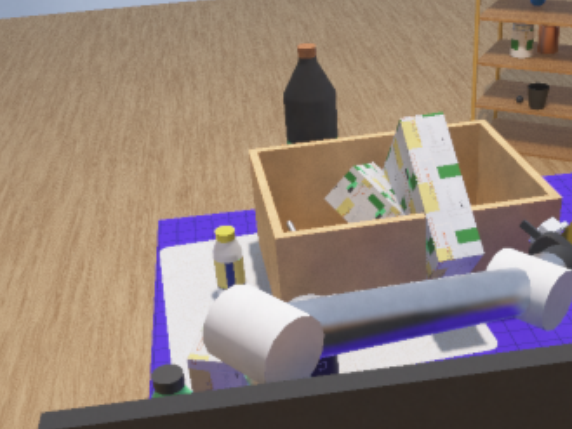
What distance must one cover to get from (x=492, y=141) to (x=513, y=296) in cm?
60.1

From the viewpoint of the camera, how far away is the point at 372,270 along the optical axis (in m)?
1.149

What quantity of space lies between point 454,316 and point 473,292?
0.034 meters

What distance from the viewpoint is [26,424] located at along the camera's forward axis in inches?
78.66

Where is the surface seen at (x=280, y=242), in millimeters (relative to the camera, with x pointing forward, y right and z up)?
(1106, -7, -37)

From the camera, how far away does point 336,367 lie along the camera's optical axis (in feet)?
3.497

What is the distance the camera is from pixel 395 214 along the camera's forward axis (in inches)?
47.96

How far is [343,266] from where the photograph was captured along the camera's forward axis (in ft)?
3.736

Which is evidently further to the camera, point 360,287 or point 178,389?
point 360,287

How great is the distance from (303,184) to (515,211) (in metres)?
0.385

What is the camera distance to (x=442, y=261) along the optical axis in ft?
3.596

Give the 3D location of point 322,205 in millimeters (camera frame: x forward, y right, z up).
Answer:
(1419, 62, 14)

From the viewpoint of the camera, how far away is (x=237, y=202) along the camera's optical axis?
9.679ft

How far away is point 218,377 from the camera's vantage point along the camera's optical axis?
1.047 m

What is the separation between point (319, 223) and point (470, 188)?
0.888 ft
